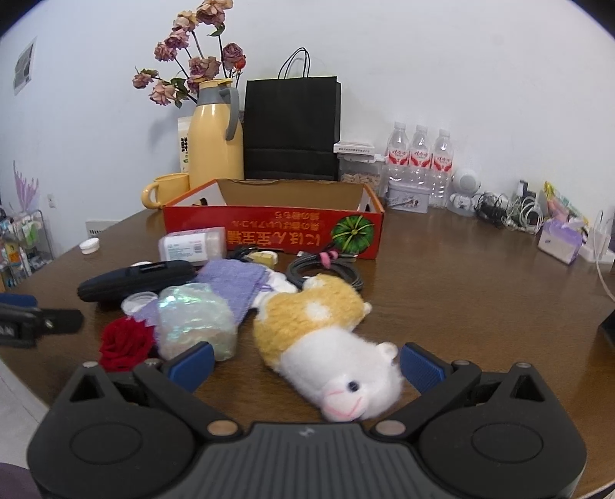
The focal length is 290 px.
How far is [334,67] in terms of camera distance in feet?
2.133

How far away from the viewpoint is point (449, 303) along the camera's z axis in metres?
0.313

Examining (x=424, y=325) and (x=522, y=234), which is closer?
(x=424, y=325)

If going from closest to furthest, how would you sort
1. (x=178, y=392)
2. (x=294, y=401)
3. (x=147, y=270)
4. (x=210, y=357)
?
(x=178, y=392) → (x=210, y=357) → (x=294, y=401) → (x=147, y=270)

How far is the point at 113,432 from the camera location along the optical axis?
0.045 metres

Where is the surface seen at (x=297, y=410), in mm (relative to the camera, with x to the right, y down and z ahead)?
(-8, 96, 190)

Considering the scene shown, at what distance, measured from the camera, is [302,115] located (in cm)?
64.3

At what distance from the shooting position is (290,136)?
67.5 cm

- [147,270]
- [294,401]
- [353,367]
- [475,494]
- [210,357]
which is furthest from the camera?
[147,270]

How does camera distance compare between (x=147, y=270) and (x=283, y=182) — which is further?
(x=283, y=182)

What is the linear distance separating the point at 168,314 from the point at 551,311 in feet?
1.504

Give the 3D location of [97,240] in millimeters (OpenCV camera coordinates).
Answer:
(-391, -67, 422)

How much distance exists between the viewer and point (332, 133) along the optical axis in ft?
2.104

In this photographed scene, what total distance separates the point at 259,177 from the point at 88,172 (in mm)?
964

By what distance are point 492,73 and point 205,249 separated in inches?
34.84

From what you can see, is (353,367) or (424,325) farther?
(424,325)

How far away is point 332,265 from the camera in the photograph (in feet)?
1.203

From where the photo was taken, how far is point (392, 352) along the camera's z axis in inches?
7.35

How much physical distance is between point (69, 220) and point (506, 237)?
1.902 metres

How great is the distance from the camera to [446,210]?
706 mm

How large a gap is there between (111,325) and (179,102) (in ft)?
2.280

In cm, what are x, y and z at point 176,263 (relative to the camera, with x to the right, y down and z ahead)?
(-14.1, -1.4, 28.6)

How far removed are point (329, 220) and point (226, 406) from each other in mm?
273
